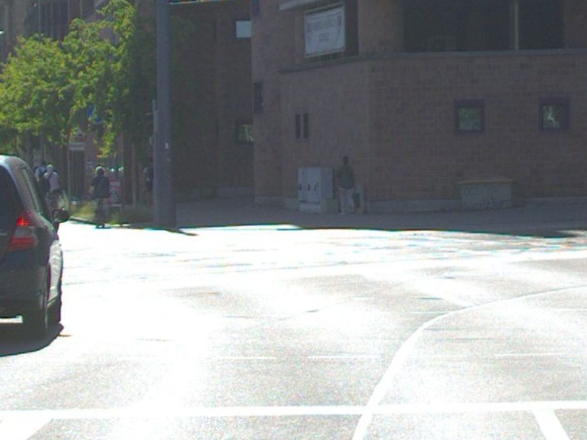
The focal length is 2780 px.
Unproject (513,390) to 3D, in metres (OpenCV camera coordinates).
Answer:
(1.38, 1.06, 17.41)

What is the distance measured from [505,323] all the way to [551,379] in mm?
6278

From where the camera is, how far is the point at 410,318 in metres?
25.1

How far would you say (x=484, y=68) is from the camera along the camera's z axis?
7858 centimetres

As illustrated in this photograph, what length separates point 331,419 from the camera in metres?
15.6

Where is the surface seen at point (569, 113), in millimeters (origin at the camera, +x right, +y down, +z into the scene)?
(7848, -3023, 78836)

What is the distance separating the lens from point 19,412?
53.1 feet

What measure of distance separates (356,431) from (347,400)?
1.89 m

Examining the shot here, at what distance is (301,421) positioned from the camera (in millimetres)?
15455

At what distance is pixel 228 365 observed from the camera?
19.7 m

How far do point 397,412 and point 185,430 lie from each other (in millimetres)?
1492

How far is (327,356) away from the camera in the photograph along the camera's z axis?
2013cm

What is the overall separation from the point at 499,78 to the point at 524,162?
2477 millimetres

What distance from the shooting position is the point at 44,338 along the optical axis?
22.4m

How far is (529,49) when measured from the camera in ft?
257

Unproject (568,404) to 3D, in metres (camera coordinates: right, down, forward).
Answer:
(1.62, 1.08, 16.26)
